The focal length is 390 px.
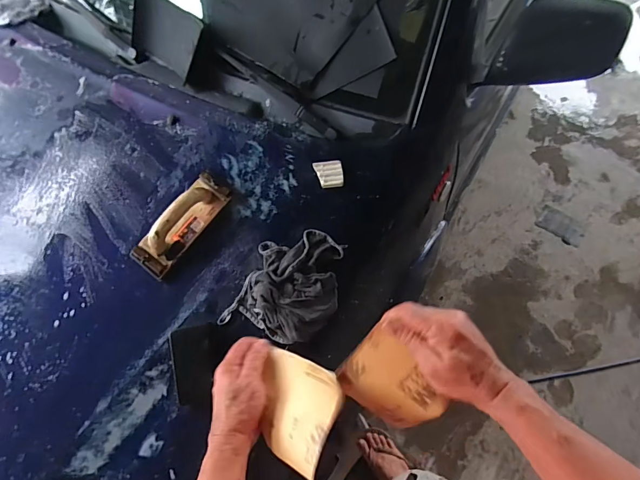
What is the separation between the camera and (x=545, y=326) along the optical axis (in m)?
2.014

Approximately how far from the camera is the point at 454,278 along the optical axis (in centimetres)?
213.7

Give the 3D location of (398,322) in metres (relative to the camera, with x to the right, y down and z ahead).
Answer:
(0.082, 0.088, 0.415)

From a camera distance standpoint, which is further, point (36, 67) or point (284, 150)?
point (36, 67)

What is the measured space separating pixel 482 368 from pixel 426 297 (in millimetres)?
1737

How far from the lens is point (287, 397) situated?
476mm

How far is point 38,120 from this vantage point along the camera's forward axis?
3.111ft

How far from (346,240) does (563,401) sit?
169.2 centimetres

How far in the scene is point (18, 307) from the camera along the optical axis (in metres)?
0.795

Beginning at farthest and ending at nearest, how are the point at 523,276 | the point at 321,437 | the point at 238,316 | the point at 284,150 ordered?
the point at 523,276, the point at 284,150, the point at 238,316, the point at 321,437

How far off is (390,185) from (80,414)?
746 mm

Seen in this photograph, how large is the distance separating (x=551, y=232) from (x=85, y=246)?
92.40 inches

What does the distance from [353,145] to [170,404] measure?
625 millimetres

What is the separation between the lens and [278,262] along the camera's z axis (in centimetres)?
75.4

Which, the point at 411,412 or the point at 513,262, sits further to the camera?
the point at 513,262

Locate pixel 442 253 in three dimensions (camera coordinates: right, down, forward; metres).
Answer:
(0.698, 0.078, 2.232)

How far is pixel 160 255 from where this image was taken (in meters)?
0.765

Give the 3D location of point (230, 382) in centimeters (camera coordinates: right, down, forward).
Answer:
(-10.9, 17.2, 47.6)

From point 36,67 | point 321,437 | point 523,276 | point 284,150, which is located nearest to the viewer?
point 321,437

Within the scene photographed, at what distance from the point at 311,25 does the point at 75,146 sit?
60.4 cm

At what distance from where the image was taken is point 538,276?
215.5cm

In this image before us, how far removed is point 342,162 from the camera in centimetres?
81.0

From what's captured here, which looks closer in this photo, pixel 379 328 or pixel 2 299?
pixel 379 328
